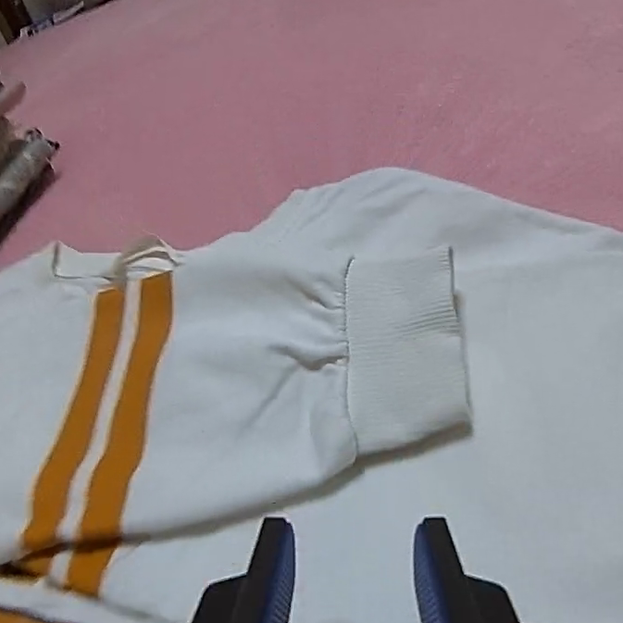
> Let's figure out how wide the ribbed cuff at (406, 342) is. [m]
0.045 meters
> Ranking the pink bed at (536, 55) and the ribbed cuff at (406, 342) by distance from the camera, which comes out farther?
The pink bed
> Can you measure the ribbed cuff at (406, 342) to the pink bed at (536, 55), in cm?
29.5 centimeters
